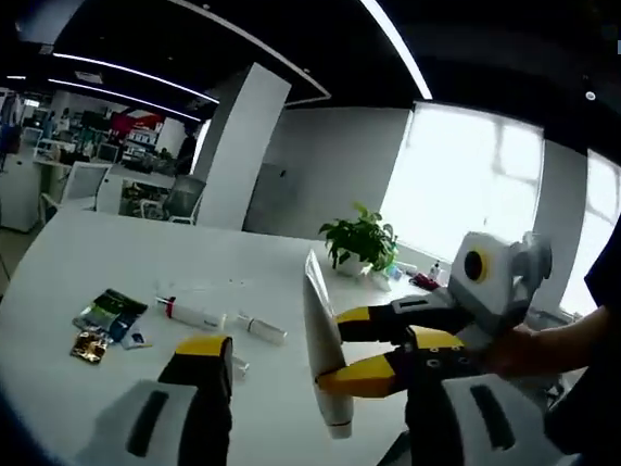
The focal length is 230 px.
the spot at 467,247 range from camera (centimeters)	15
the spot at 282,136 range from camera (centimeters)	391
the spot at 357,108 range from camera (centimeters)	297
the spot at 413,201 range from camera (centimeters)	245
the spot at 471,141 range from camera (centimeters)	197
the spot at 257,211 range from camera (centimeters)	390
